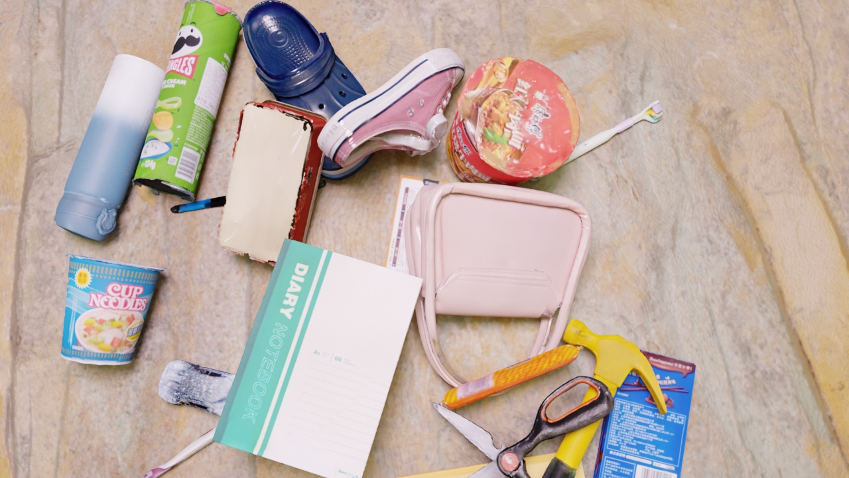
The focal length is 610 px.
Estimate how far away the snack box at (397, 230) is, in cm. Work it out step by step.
Opposite edges: (425, 178), (388, 268)
Actual span across the line of sight: about 11.4 cm
Span in pixels = sqrt((425 - 388)^2 + (268 - 178)^2) = 97 px
Distance from the camera = focal length * actual span / span in pixels = 610 * 11.4 / 97 = 71.7 cm
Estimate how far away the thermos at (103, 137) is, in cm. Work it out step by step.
Opposite edges: (144, 59), (80, 236)
Actual span across the line of sight: about 22.2 cm
Span in pixels = sqrt((144 - 80)^2 + (236 - 59)^2) = 188 px
Distance from the camera = focal length * actual span / span in pixels = 610 * 22.2 / 188 = 72.0 cm
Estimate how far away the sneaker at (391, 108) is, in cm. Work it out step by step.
Opposite edges: (324, 154), (463, 62)
Actual span across the line of sight: about 18.9 cm
Span in pixels = sqrt((463 - 324)^2 + (154 - 62)^2) = 167 px
Distance from the camera = focal length * actual span / span in pixels = 610 * 18.9 / 167 = 69.0 cm
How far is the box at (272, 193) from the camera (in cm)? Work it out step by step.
Opposite edges: (287, 104), (255, 261)
Actual span across the line of sight: about 17.5 cm
Span in pixels = sqrt((287 - 255)^2 + (261 - 104)^2) = 160 px
Distance from the camera = focal length * actual span / span in pixels = 610 * 17.5 / 160 = 66.7 cm
